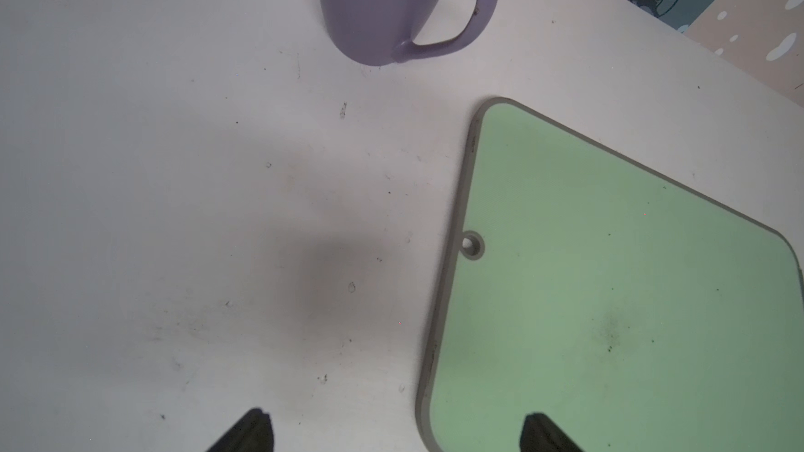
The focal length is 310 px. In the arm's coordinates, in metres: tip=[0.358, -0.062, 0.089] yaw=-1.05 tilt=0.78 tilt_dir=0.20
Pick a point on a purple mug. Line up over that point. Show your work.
Purple mug: at (375, 16)
Spot straight below the gripper: (359, 390)
Gap right in the image ≈ -0.004 m
Gap up in the image ≈ 0.192 m
Image right, in the arm's axes = (cos(yaw), sin(yaw)) = (cos(-1.05), sin(-1.05)) = (0.498, -0.867)
Image up, in the arm's axes = (-sin(yaw), cos(yaw)) = (0.867, 0.498)
Move = gap right * image right + gap up * image up = -0.004 * (0.498, -0.867) + 0.192 * (0.867, 0.498) = (0.164, 0.099) m
New position = tip + move = (0.358, -0.062) + (0.164, 0.099) = (0.522, 0.037) m
Length of the move = sqrt(0.164^2 + 0.099^2) = 0.192 m
Lined up already (within 0.02 m)? 0.192 >= 0.02, so no
